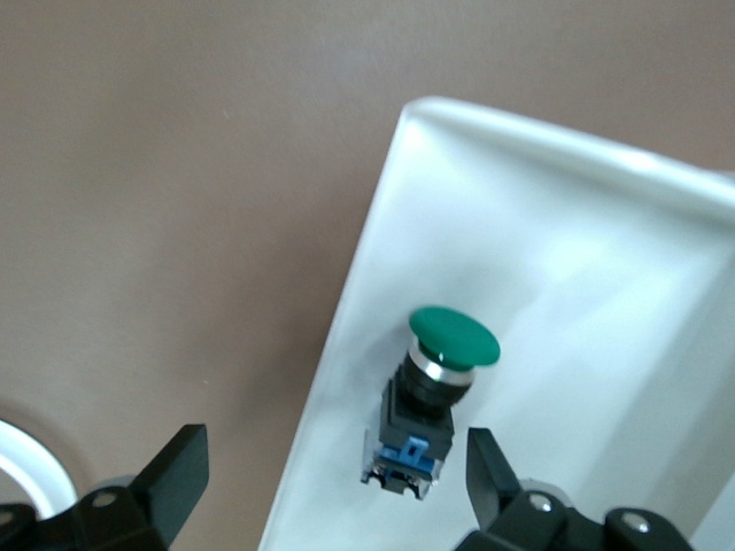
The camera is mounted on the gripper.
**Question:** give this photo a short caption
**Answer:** push button in a white tray

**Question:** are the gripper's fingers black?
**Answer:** yes, they're black.

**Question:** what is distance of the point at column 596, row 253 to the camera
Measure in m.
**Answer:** 0.204 m.

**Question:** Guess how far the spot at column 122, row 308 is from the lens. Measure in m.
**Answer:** 0.288 m.

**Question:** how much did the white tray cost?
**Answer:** can't tell from the photo

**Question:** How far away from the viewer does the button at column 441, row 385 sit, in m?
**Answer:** 0.185 m.

